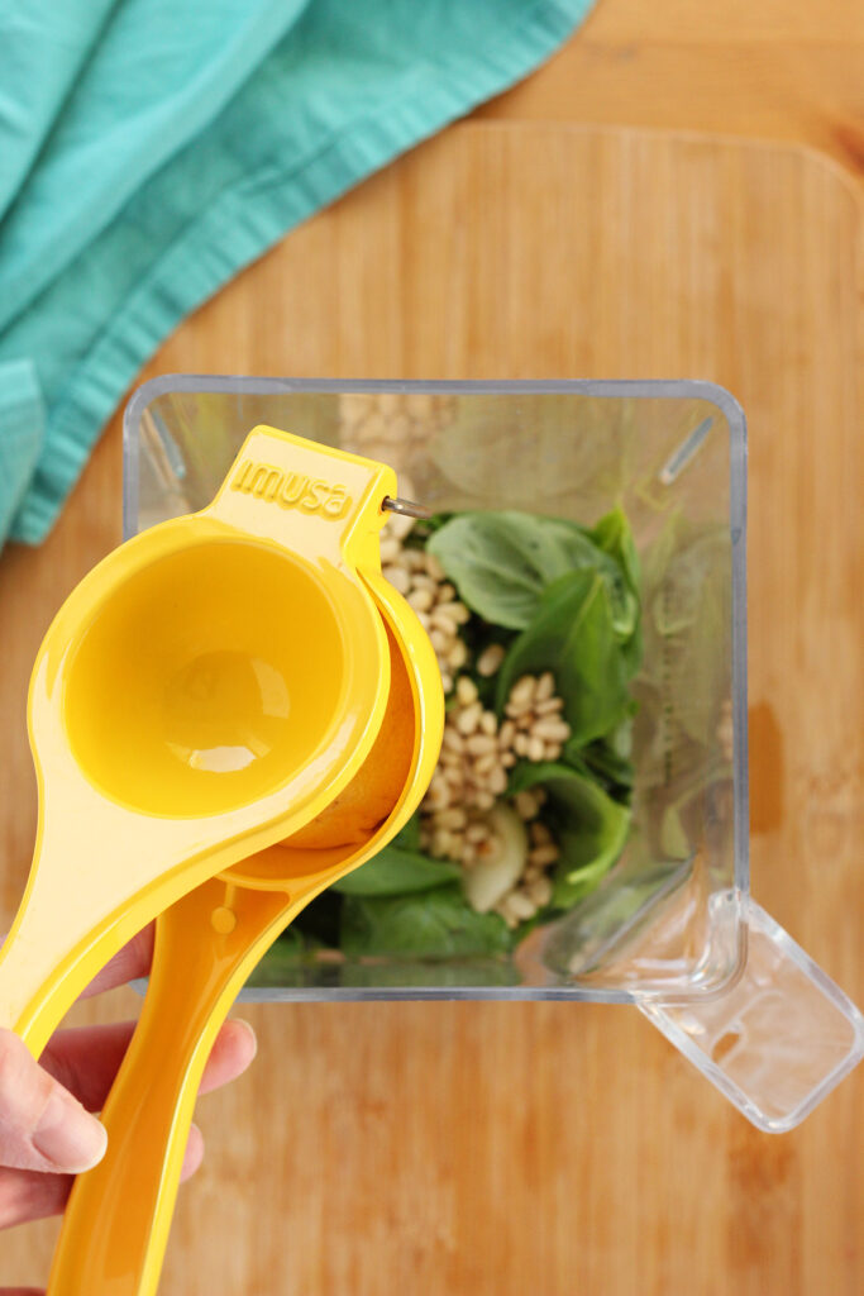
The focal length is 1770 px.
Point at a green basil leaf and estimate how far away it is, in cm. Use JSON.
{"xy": [524, 562], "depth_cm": 44.5}
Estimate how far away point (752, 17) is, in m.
0.485
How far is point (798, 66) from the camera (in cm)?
48.5
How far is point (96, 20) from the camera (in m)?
0.471
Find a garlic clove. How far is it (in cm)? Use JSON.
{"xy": [497, 861], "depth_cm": 44.8}
